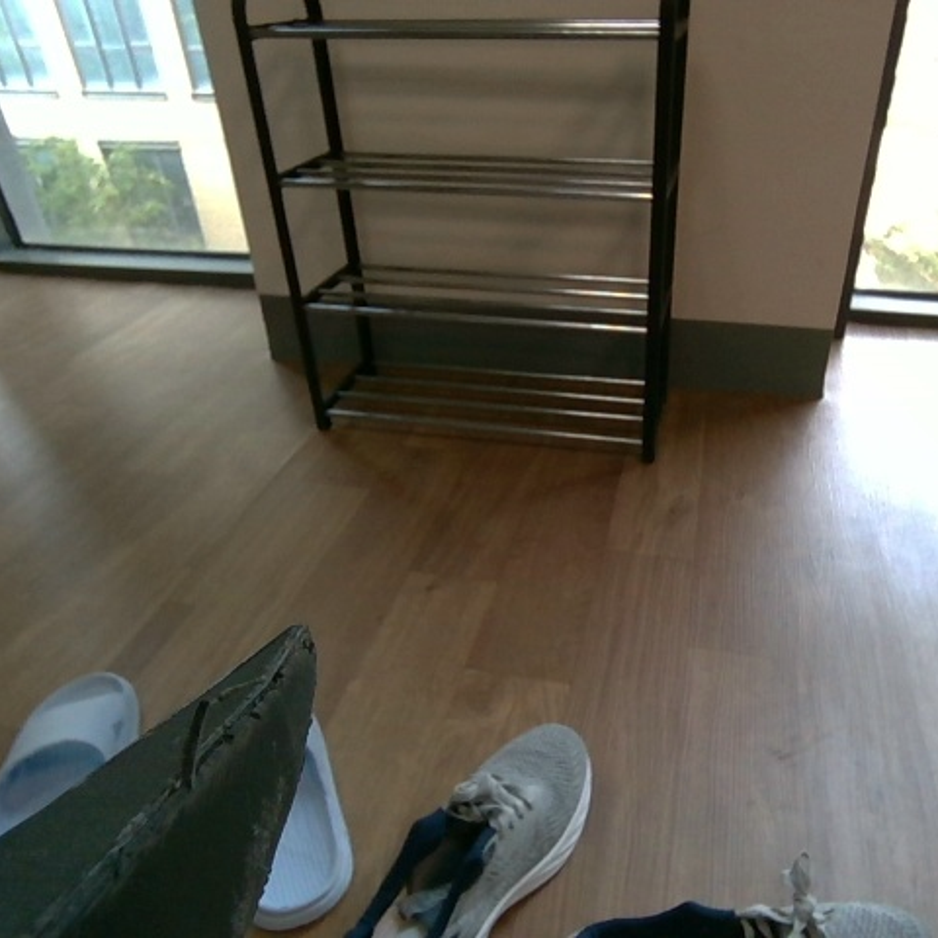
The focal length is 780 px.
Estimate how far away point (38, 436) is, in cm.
114.2
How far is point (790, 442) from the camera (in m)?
1.148
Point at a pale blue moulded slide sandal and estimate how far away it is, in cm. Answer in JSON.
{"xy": [86, 722], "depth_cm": 68.3}
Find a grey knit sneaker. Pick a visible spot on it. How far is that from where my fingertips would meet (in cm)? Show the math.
Where the fingertips would meet: at (635, 653), depth ~ 10.0 cm
Grey knit sneaker: at (507, 829), depth ~ 58.5 cm
Ahead = object depth - fingertip depth = 58.5 - 10.0 = 48.5 cm
Right of the fingertips ~ -5.9 cm
Down from the fingertips ~ 24.3 cm
Total distance = sqrt(ahead**2 + right**2 + down**2) = sqrt(48.5**2 + (-5.9)**2 + 24.3**2) = 54.6 cm
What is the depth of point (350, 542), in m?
0.938
